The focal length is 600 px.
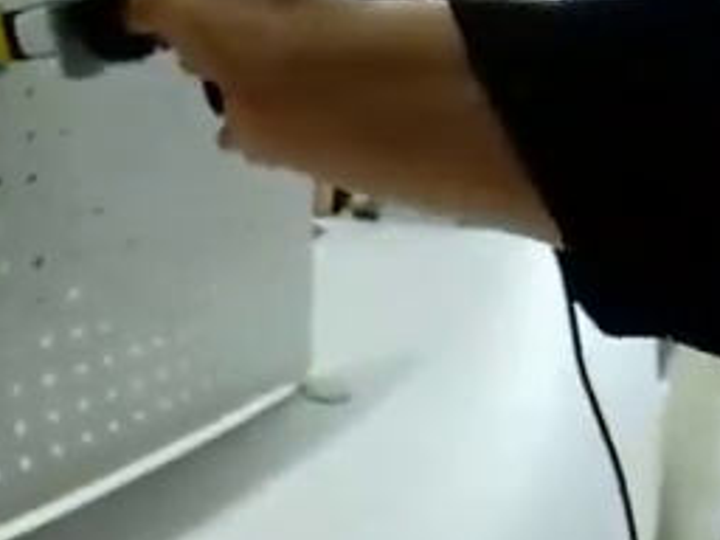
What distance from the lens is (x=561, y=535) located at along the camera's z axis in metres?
0.377

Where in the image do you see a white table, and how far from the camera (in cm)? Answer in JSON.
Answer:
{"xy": [428, 476], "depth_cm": 45.1}

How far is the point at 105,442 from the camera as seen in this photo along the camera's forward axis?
15.01 inches

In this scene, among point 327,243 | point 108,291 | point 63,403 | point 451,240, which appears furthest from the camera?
point 451,240

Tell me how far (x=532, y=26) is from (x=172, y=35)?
119mm

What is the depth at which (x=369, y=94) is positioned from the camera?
0.158 meters

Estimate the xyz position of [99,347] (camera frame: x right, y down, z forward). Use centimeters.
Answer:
(-17.3, 5.2, 37.0)

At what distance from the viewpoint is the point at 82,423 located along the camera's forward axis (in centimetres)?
36.2

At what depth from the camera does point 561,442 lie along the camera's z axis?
51.9 cm

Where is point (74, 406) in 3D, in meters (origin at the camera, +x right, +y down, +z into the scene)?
(-0.185, 0.090, 0.353)

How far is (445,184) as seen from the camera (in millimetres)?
158

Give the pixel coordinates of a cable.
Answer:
(620,476)

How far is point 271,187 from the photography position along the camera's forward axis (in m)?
0.531

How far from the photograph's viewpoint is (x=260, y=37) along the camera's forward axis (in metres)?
0.170

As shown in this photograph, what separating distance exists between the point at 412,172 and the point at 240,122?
2.39 inches

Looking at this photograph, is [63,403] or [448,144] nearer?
[448,144]

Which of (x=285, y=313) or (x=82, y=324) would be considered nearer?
(x=82, y=324)

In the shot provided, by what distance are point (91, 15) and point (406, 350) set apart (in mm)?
613

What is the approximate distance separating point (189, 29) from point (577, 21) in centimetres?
12.1
